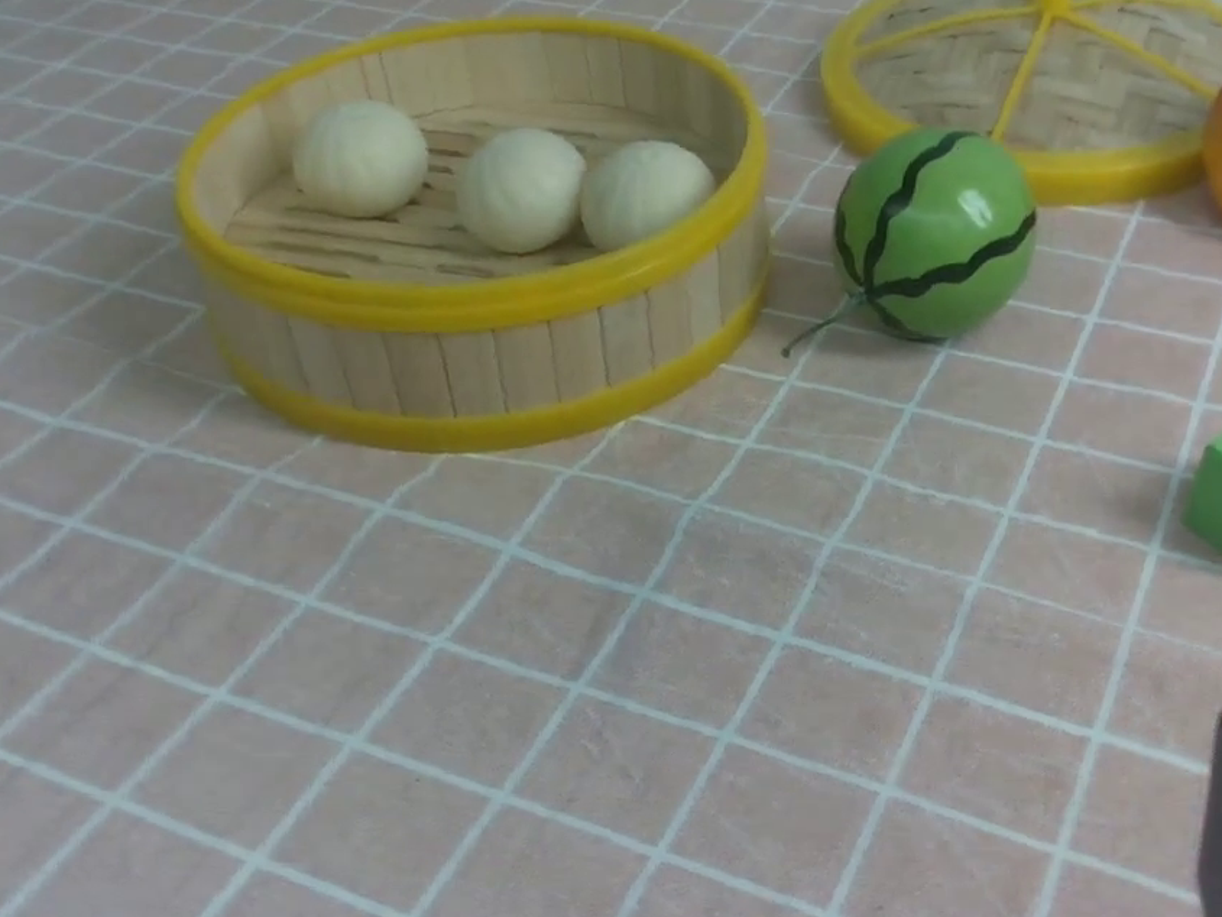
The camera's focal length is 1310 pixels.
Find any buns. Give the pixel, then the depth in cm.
(519, 188), 49.1 cm
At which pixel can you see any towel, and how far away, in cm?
I'd need a view that shows the towel, and this one doesn't.
